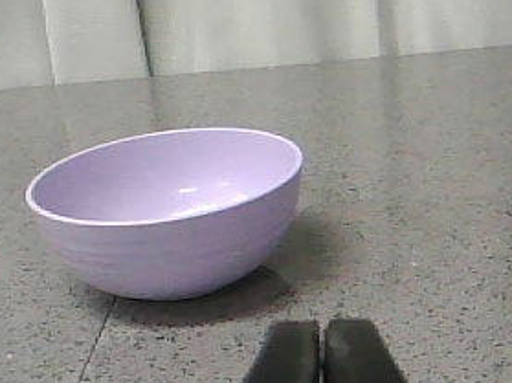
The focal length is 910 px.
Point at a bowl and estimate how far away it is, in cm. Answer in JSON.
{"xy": [188, 239], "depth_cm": 39.2}
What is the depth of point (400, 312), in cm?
41.3
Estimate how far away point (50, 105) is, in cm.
83.3
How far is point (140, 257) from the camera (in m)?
0.395
